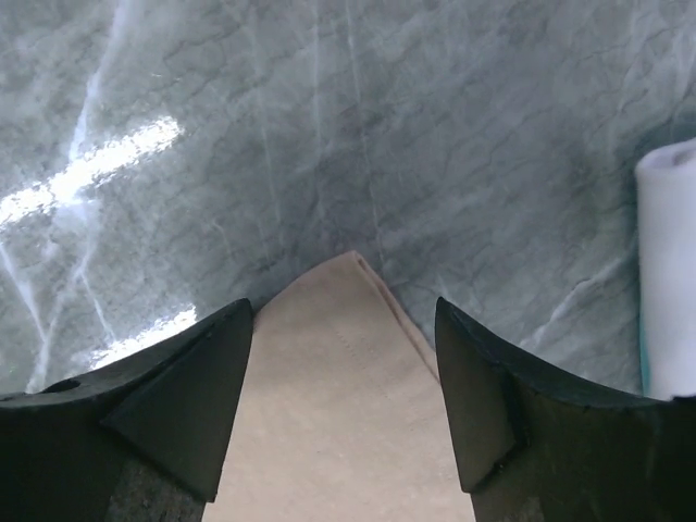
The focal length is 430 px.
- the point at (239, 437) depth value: 17.3 cm
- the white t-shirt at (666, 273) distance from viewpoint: 14.1 cm
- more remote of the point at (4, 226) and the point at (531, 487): the point at (4, 226)
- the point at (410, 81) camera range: 13.3 cm
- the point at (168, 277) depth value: 14.4 cm
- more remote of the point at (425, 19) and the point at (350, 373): the point at (350, 373)
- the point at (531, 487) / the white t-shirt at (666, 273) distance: 10.8 cm
